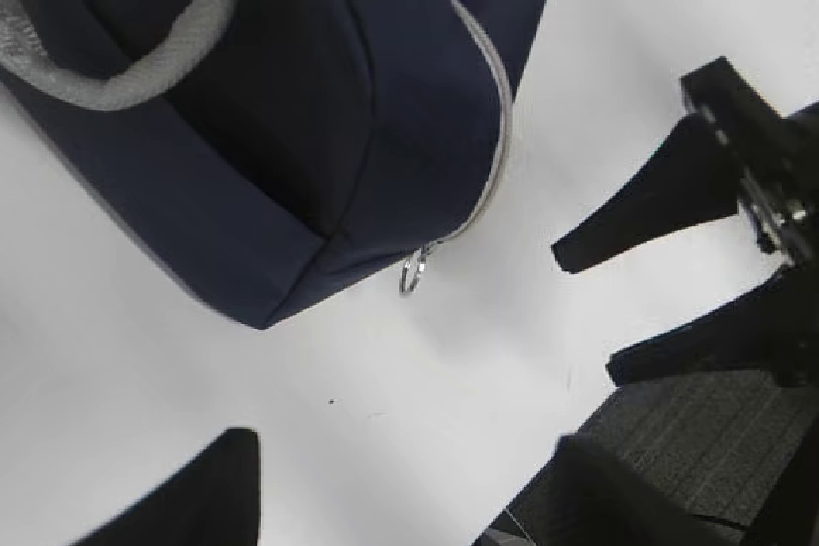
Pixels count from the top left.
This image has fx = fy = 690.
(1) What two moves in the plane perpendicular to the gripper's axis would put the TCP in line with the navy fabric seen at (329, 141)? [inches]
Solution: 0.9 inches left and 1.9 inches up.
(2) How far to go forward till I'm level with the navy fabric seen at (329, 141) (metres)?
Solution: 0.093 metres.
